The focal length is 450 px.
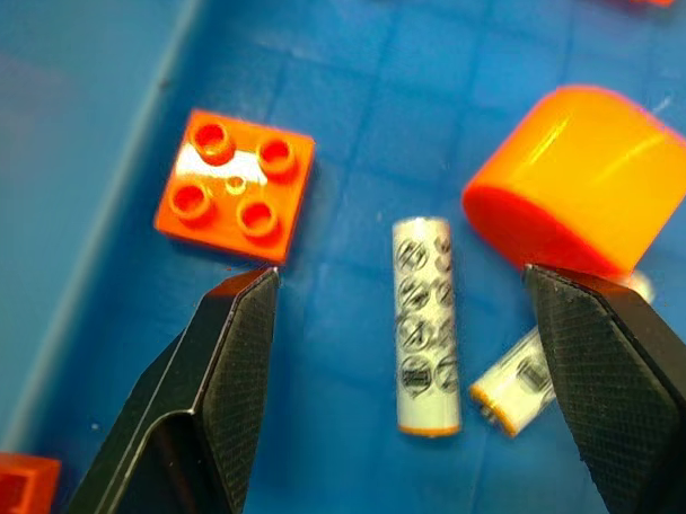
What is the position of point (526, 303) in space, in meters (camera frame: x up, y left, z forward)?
(-0.012, -0.046, 0.112)

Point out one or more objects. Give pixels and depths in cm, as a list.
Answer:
- rounded orange brick (583,179): 8.8 cm

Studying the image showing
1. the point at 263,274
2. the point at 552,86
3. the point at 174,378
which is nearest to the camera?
the point at 174,378

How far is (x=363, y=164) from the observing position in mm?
118

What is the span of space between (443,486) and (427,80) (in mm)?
105

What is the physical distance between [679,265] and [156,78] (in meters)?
0.143

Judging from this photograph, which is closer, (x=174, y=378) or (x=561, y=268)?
(x=174, y=378)

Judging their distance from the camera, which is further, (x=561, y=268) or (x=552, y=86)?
(x=552, y=86)

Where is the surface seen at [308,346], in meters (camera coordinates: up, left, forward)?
(-0.022, 0.008, 0.107)

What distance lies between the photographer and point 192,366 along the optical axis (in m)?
0.065

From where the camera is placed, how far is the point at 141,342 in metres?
0.099

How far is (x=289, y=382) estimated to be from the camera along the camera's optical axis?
0.344 feet

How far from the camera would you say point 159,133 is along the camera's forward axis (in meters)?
0.111

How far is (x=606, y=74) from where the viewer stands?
13.0 cm

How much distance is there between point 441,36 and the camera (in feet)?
0.420

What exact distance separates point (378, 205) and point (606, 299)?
0.188 feet

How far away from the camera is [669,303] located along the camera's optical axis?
0.113m

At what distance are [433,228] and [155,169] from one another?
0.228ft
